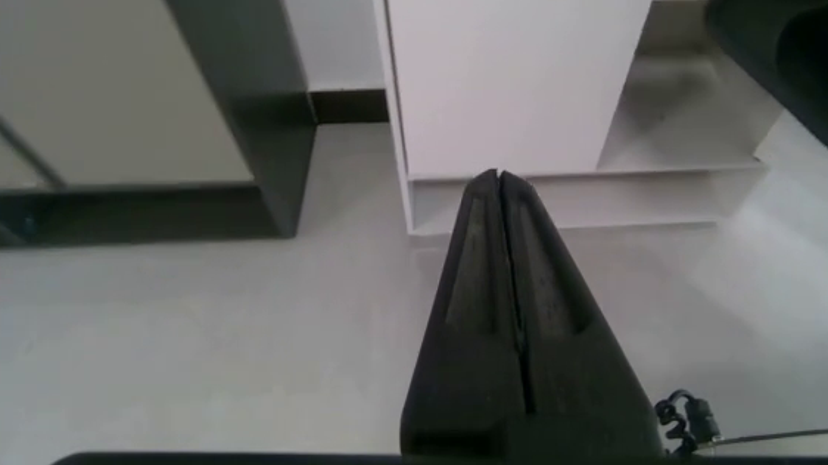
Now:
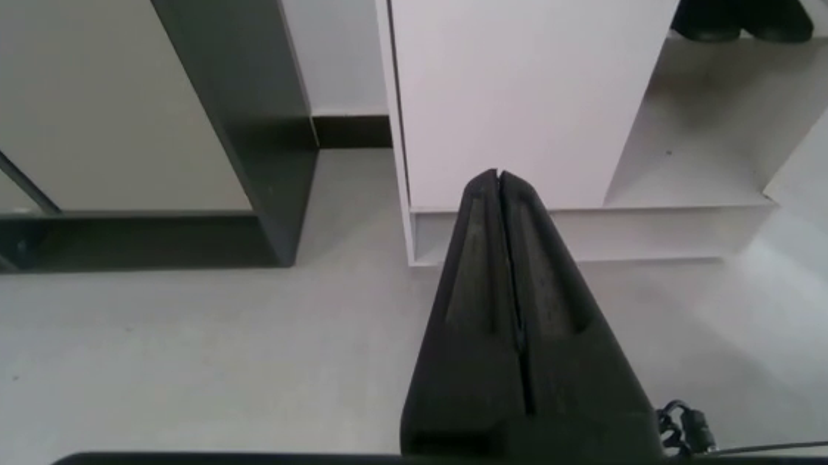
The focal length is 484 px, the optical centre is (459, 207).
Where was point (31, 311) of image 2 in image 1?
[42, 285]
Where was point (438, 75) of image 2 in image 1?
[430, 40]
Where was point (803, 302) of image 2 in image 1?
[794, 263]
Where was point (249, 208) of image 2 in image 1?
[250, 178]
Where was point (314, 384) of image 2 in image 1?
[318, 349]
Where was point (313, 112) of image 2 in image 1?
[310, 87]
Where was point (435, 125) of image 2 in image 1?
[429, 91]
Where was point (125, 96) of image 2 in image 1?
[126, 67]
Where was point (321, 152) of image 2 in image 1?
[320, 127]
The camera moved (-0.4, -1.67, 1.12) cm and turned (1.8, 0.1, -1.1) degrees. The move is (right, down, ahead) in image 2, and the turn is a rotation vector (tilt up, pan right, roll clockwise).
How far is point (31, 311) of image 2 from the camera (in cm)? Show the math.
Same point in image 1: (42, 285)
Lens distortion: small
Corrected for the turn = (42, 285) rotated by (-1.8, -0.1, 1.1) degrees = (37, 293)
Shift in y = 293 - 311 = -18 px
Pixels from centre = 293 - 207 = 86 px
Depth = (focal length × move down - pixels from centre × move ahead) / shift = (484 × (-1.67) - 86 × 1.12) / (-18) = (-808.28 - 96.32) / (-18) = -904.6 / (-18) = 50.3 cm
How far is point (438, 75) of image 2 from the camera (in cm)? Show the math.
Same point in image 1: (430, 40)
Lens distortion: small
Corrected for the turn = (430, 40) rotated by (-1.8, -0.1, 1.1) degrees = (432, 56)
Shift in y = 56 - 75 = -19 px
Pixels from centre = 56 - 207 = -151 px
Depth = (focal length × move down - pixels from centre × move ahead) / shift = (484 × (-1.67) - (-151) × 1.12) / (-19) = (-808.28 - (-169.12)) / (-19) = -639.16 / (-19) = 33.6 cm
